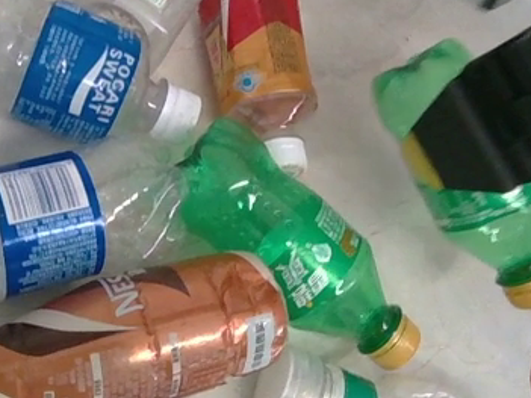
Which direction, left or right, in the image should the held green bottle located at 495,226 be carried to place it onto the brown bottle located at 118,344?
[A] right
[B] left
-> [B]
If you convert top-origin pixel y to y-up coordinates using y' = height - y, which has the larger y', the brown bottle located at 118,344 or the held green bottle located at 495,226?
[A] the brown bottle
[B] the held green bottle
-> [B]
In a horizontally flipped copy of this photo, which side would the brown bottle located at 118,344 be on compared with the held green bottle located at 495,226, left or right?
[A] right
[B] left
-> [A]
